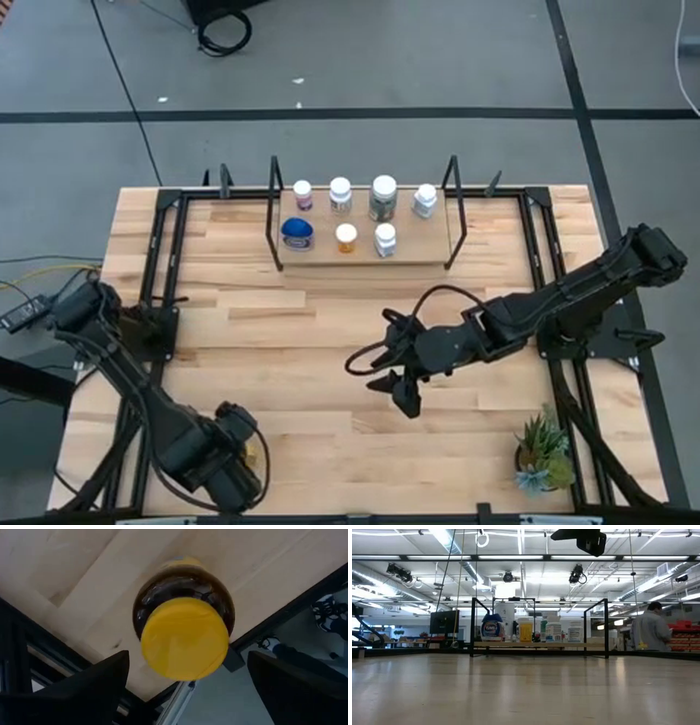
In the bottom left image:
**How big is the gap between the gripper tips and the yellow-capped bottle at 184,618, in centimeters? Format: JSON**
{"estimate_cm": 3.3}

